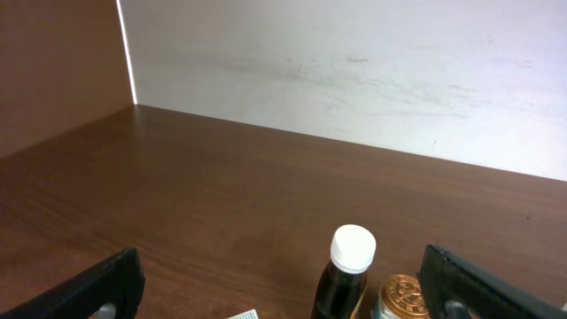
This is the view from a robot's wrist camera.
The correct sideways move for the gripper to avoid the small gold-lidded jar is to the left.
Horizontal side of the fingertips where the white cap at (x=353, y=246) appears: right
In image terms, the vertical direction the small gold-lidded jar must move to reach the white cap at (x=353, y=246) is up.
